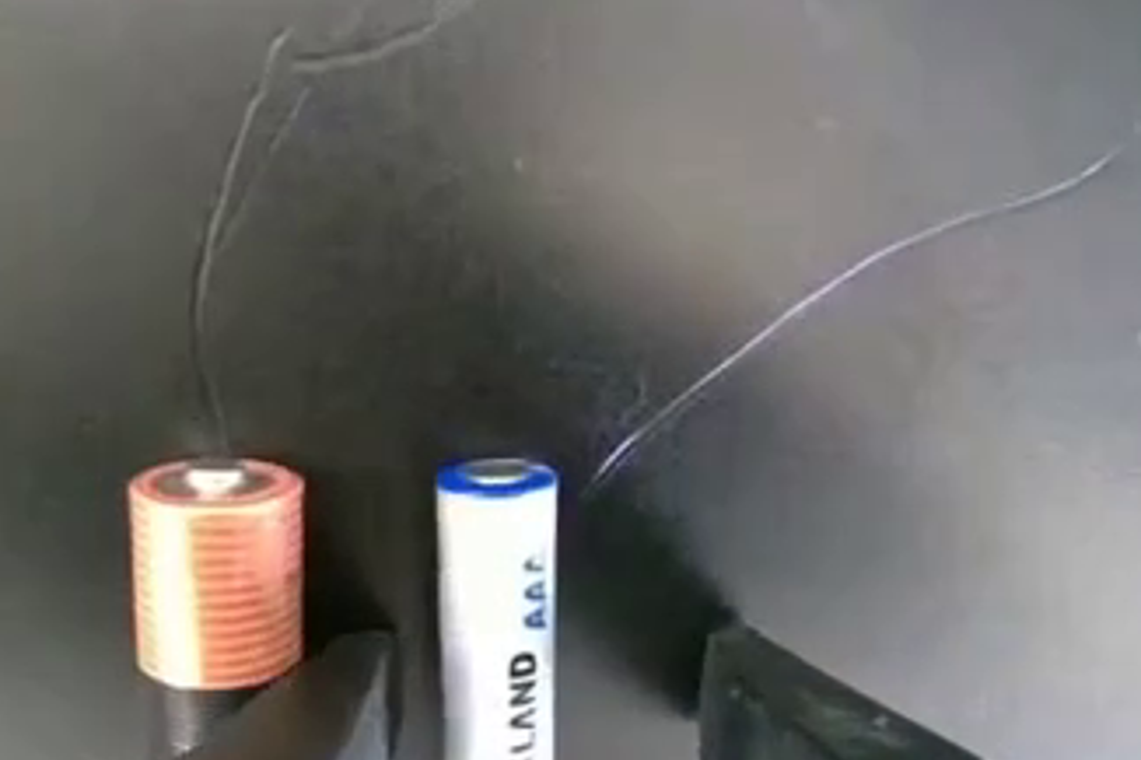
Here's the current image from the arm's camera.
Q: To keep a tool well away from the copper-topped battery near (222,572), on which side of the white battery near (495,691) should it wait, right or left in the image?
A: Right.
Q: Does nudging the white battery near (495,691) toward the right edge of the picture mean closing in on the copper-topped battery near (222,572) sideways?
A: No.
